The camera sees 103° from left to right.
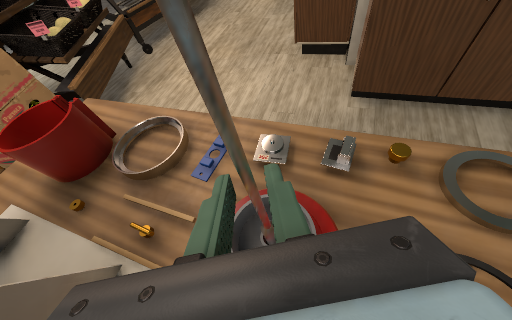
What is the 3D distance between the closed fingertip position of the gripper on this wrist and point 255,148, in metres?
0.253

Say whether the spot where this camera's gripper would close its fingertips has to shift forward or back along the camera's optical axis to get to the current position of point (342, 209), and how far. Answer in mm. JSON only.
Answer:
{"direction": "forward", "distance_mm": 153}

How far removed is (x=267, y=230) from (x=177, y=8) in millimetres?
194

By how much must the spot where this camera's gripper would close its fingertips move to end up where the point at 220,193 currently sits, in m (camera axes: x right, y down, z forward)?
(-0.017, 0.005, -0.027)

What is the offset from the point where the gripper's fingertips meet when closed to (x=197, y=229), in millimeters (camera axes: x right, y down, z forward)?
(-23, 18, -54)

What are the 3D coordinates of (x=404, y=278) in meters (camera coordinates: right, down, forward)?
(0.033, 0.027, 0.045)

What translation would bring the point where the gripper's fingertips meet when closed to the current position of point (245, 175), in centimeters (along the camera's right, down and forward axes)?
(-0.1, -0.6, -3.2)

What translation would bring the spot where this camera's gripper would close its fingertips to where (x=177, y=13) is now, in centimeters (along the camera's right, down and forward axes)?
(-1.6, -5.4, -9.9)

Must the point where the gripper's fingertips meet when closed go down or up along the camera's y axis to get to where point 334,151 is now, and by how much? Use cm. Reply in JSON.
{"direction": "up", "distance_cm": 3.0}

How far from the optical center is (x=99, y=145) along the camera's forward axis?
1.462ft

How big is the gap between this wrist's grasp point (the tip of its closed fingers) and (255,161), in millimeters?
219

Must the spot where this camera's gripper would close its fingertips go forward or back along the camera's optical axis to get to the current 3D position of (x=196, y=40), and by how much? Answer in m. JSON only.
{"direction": "back", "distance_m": 0.093}

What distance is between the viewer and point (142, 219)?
1.165 feet

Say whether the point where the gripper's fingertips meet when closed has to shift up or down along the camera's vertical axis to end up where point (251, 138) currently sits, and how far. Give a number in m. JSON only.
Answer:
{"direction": "up", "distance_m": 0.060}

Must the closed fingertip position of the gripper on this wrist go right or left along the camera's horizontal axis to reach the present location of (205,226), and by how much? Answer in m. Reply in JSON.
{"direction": "left", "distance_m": 0.020}

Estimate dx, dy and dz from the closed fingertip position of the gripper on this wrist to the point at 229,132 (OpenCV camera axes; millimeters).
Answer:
(-7, -28, -62)

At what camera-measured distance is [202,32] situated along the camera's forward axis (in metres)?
2.709

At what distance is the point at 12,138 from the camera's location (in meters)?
0.407
